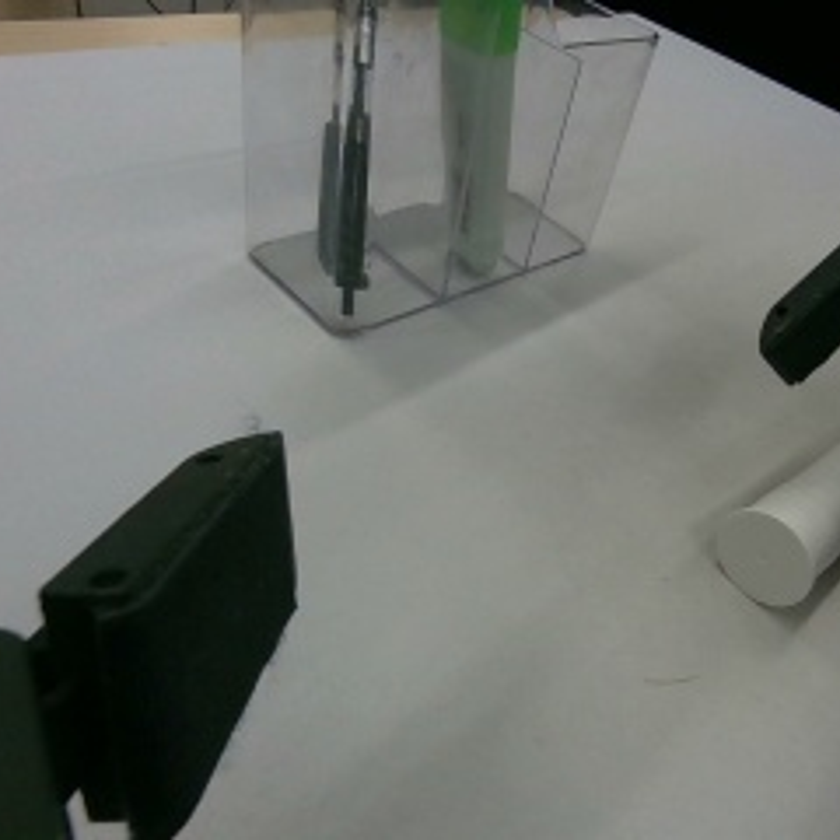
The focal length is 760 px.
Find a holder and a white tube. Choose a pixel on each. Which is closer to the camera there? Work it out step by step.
Holder: pixel (439, 110), depth ≈ 20.8 cm
White tube: pixel (782, 537), depth ≈ 18.8 cm
Compare the depths: 18.8 < 20.8
Closer to the camera: white tube
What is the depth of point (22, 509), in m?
0.173
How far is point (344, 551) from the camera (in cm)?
18.4
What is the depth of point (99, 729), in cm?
6.7
